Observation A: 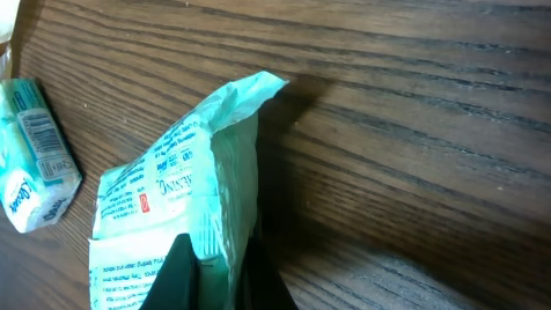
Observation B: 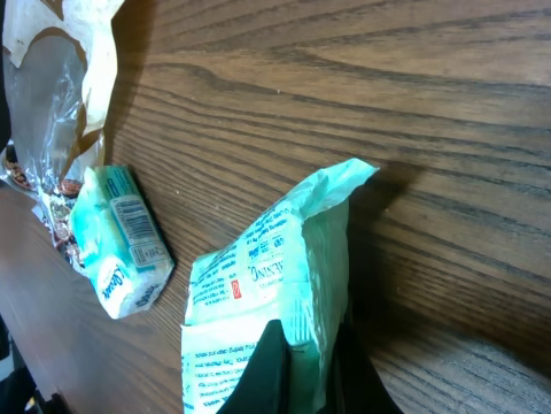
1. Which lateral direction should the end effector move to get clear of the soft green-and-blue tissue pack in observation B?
right
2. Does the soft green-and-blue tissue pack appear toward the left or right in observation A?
left
